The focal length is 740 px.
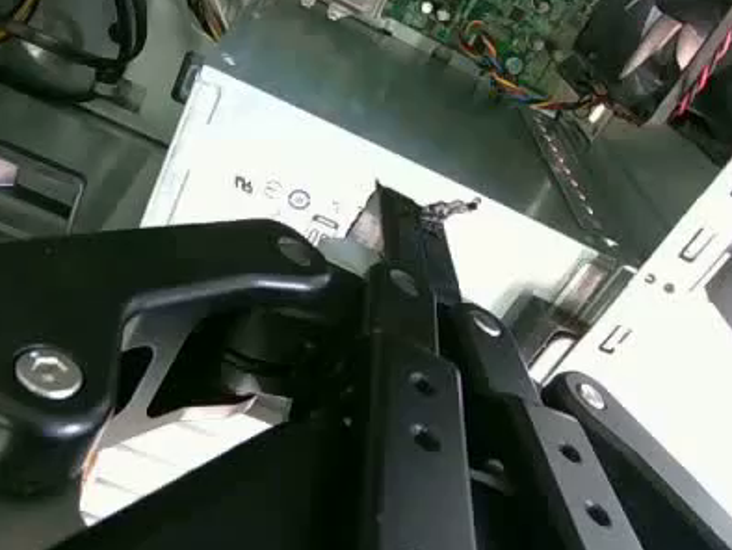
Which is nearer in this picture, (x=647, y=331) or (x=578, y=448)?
(x=578, y=448)

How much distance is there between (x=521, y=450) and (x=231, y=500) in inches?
1.51

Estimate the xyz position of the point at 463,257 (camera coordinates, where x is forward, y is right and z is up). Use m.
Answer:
(0.231, 0.030, 0.005)

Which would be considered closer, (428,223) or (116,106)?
(428,223)

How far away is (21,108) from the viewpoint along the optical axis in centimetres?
33.5

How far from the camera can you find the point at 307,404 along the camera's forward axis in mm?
112

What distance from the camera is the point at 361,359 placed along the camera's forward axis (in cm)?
9.9

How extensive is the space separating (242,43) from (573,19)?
0.168m

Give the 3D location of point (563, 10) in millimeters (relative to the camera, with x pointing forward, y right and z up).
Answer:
(327, 87, 116)

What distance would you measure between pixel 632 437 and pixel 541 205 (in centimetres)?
13.7

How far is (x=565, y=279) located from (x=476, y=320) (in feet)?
0.385

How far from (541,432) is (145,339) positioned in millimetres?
52

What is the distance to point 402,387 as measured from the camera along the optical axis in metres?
0.090

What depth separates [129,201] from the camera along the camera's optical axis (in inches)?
12.42

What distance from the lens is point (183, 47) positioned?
0.345 metres

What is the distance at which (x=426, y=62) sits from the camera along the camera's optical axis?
0.334 meters

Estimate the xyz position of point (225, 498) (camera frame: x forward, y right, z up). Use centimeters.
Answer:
(7.3, -1.4, -2.2)

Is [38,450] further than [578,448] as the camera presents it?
No

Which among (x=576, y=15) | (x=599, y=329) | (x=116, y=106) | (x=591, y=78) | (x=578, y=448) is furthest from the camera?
(x=116, y=106)

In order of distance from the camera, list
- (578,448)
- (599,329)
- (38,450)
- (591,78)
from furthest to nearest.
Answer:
(591,78), (599,329), (578,448), (38,450)

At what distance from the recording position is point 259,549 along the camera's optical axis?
0.069 metres

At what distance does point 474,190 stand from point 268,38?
0.089 metres

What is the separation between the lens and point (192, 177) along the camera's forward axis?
0.217m
